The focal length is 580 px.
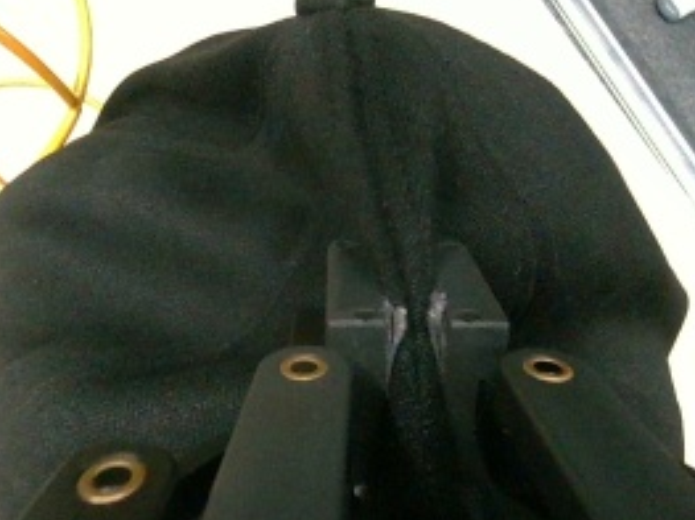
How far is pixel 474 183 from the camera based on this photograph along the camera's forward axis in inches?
5.92

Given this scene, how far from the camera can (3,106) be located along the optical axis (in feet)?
1.217

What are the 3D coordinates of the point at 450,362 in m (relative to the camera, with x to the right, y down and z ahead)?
(0.015, 0.015, 0.082)

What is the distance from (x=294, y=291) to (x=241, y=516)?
89 mm

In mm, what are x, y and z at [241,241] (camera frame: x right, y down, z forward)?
(-29, -5, 155)

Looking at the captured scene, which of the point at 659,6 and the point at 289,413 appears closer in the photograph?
the point at 289,413

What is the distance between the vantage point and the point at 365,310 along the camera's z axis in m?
0.085

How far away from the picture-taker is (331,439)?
0.062 metres

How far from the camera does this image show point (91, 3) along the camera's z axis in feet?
1.301

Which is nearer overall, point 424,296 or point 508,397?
point 508,397

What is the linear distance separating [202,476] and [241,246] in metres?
0.092

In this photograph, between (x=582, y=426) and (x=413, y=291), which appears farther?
(x=413, y=291)

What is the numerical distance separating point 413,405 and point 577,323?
0.254ft

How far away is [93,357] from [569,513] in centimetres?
10.6

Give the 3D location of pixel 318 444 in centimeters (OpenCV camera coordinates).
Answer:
(-0.3, 2.0, 6.1)

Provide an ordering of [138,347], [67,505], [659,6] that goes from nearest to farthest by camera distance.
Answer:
[67,505] < [138,347] < [659,6]

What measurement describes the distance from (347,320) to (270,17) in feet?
1.294

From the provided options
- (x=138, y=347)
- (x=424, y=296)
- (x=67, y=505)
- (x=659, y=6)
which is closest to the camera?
(x=67, y=505)

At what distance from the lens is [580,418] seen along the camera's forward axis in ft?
0.214

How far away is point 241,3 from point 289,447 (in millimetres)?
423

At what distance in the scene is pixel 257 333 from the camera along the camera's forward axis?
0.134 m

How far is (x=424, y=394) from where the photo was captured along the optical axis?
85mm

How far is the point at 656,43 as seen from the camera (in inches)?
50.60
